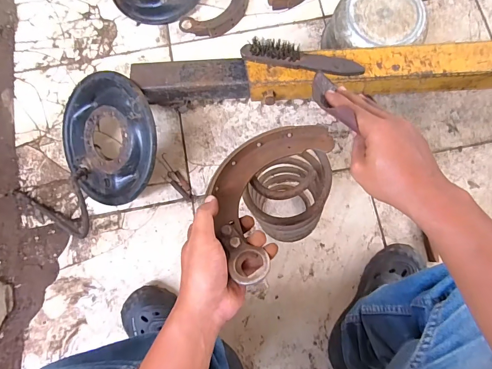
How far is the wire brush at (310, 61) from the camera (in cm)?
63.2
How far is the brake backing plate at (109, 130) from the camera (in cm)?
69.3
